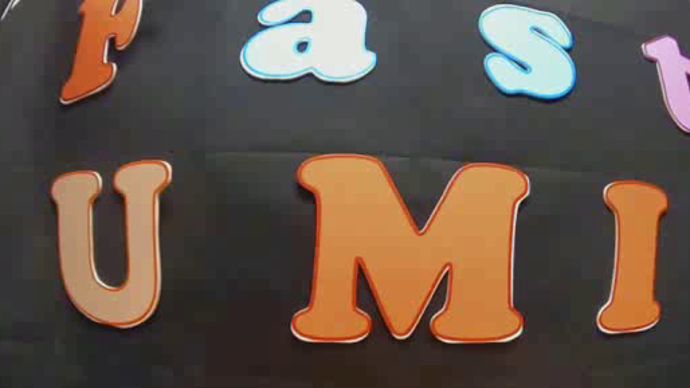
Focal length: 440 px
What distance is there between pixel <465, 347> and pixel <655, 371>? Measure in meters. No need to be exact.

The distance of pixel <465, 347> from pixel <655, 371> is about 0.44 meters.

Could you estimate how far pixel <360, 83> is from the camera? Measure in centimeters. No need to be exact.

The distance between the lens and pixel <360, 83> is 75 centimeters.

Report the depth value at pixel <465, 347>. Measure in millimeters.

The range from the camera to pixel <465, 347> is 640 millimeters.

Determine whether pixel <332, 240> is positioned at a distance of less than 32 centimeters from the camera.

no

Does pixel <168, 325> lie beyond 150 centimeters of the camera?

no

